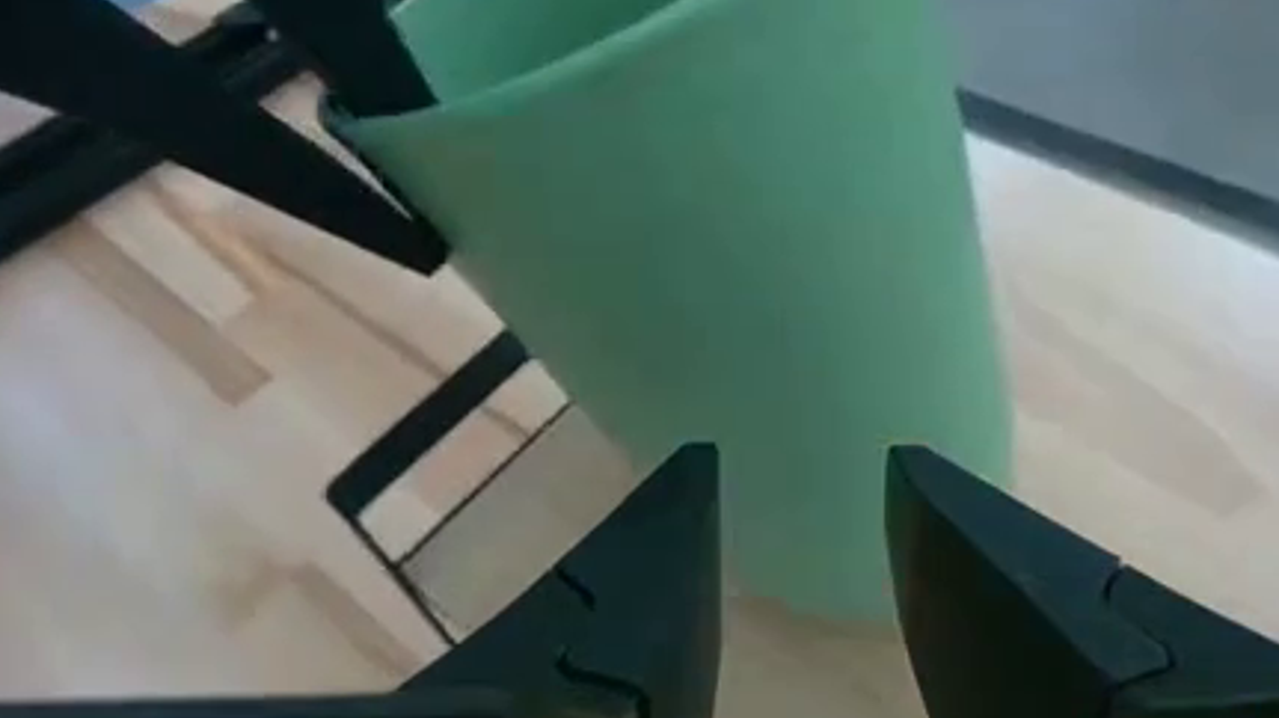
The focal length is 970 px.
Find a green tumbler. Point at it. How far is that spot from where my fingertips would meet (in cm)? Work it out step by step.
Where the fingertips would meet: pixel (829, 487), depth ≈ 10.9 cm
Green tumbler: pixel (684, 164), depth ≈ 10.6 cm
Ahead = object depth − fingertip depth = 10.6 − 10.9 = -0.3 cm
Right of the fingertips ≈ -1.6 cm
Down from the fingertips ≈ -3.6 cm
Distance = √(ahead² + right² + down²) = √((-0.3)² + (-1.6)² + (-3.6)²) = 4.0 cm
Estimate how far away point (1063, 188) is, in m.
0.276
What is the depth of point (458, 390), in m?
0.206
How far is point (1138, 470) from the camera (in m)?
0.212
